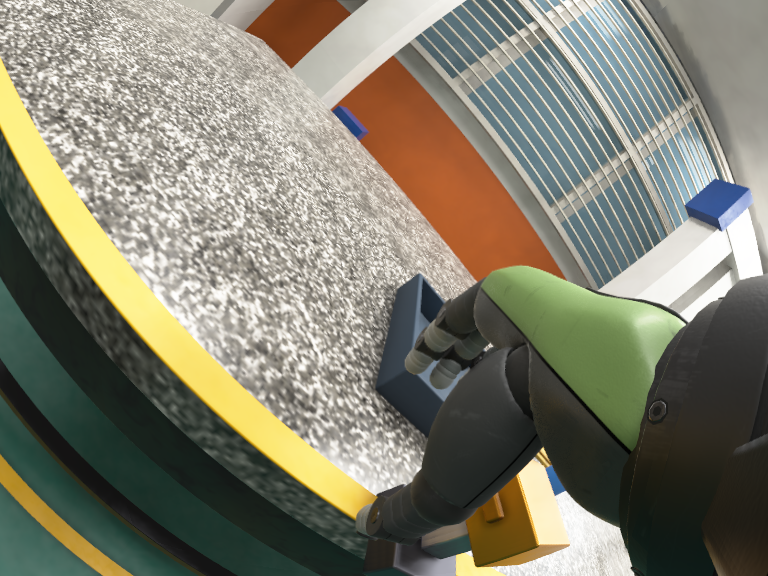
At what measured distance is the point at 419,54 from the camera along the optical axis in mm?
2333

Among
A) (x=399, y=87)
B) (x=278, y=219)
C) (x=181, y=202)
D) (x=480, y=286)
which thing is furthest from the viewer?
(x=399, y=87)

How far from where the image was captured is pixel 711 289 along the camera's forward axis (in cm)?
206.5

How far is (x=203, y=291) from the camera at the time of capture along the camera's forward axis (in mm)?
238

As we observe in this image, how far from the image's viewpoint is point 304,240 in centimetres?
41.0

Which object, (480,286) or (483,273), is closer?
(480,286)

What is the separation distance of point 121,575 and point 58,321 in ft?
2.59

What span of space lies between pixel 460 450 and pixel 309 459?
165 mm

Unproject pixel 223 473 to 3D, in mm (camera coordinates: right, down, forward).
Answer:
(-131, 151, 253)

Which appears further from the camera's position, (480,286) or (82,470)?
(82,470)

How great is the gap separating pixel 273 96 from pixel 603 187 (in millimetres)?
2865

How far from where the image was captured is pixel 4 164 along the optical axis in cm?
14.6

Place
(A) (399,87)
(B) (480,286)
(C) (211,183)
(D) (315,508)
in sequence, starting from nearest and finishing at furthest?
(B) (480,286)
(D) (315,508)
(C) (211,183)
(A) (399,87)

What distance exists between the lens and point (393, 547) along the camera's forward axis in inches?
7.51

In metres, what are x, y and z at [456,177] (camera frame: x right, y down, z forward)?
(0.571, -0.871, 2.763)

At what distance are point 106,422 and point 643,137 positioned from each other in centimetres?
353.5

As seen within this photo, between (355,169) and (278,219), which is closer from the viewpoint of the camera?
(278,219)

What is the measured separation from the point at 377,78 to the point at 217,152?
2.61 m

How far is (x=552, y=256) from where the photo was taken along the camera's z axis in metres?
2.91

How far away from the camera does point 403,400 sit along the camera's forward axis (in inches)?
13.40

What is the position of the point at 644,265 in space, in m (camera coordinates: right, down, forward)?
(1.959, -0.169, 2.272)

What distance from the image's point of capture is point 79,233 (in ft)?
0.54

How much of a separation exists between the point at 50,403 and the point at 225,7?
223.1 cm
